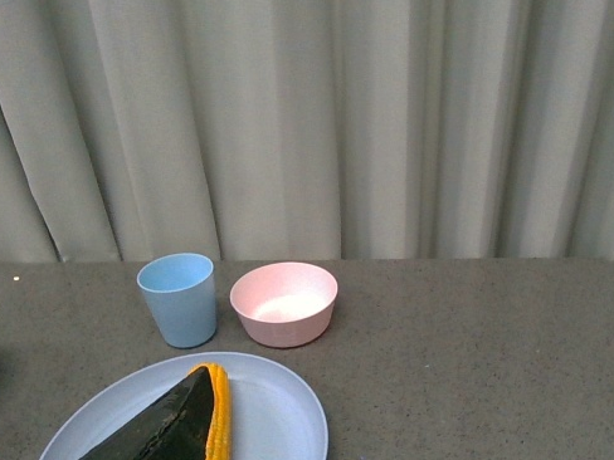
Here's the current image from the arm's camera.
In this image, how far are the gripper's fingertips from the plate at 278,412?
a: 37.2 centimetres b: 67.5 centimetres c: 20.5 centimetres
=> a
